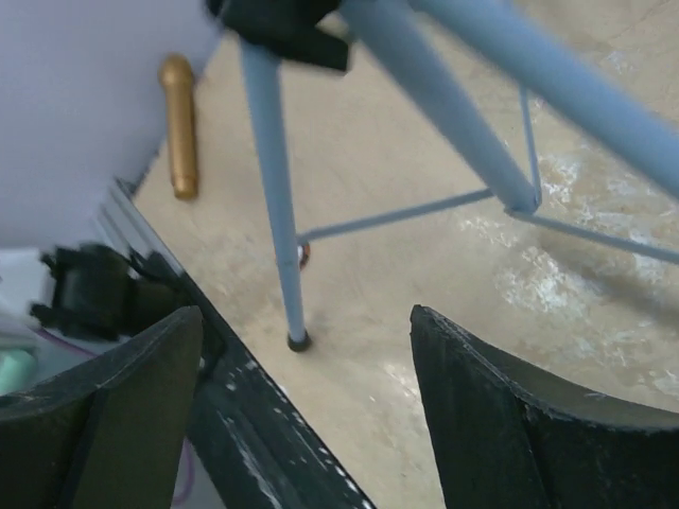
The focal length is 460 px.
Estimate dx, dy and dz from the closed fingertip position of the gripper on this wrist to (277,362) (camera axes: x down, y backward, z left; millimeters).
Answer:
(69, -266, 45)

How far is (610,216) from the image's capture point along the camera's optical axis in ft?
0.959

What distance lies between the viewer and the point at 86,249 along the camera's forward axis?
0.405 metres

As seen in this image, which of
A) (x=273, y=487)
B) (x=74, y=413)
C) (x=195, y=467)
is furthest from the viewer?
(x=195, y=467)

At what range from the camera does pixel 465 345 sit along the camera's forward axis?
11.4cm

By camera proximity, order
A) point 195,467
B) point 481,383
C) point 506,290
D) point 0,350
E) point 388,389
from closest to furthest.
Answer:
1. point 481,383
2. point 506,290
3. point 388,389
4. point 195,467
5. point 0,350

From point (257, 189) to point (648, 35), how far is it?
350 millimetres

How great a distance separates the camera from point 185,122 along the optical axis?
0.588 m

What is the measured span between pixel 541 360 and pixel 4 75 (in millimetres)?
654

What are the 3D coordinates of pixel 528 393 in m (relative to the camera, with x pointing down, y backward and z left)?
(0.025, -0.084, -0.034)

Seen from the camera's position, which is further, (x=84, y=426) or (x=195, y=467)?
(x=195, y=467)

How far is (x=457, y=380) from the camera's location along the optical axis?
0.105 m

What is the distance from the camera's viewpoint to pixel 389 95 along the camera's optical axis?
422 millimetres

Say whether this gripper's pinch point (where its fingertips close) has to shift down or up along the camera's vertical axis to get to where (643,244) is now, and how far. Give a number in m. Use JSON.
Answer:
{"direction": "up", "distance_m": 0.034}

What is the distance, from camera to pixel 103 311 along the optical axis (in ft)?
1.303

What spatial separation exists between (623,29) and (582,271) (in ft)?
0.552

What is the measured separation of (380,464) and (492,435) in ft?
0.908

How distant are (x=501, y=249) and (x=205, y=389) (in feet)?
1.011

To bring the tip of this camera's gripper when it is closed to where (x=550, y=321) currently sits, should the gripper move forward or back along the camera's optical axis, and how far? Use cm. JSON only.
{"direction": "forward", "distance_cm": 14.8}

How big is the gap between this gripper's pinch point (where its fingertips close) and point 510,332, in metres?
0.203

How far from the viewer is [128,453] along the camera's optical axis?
8.7 cm

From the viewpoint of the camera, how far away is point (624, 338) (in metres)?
0.271

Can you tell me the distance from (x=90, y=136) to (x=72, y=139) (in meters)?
0.024

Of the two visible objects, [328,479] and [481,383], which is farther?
[328,479]

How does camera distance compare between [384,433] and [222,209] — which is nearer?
[384,433]

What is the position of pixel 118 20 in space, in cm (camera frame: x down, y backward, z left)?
(-30.7, -58.6, 29.0)

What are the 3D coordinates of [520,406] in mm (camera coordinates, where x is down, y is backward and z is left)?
(26, -79, -30)
